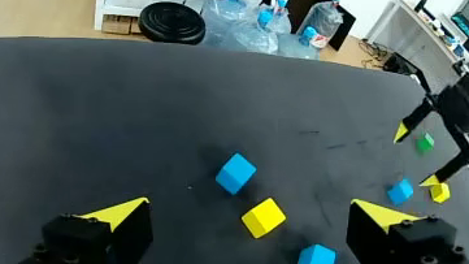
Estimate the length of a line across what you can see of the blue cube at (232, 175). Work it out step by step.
Actual size ≈ 4.2 cm
Edge pixels: (222, 188), (247, 159)
Size in the image = √((247 - 222)² + (188 - 159)²) = 38 px
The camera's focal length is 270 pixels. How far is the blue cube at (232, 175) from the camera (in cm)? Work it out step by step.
Depth = focal length · actual size / size in the image = 270 · 4.2 / 38 = 29.8 cm
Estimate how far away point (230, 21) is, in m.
1.351
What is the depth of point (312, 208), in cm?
33.1
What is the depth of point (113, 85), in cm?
33.0
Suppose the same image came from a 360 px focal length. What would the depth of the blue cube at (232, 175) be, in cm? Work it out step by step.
Depth = focal length · actual size / size in the image = 360 · 4.2 / 38 = 39.8 cm
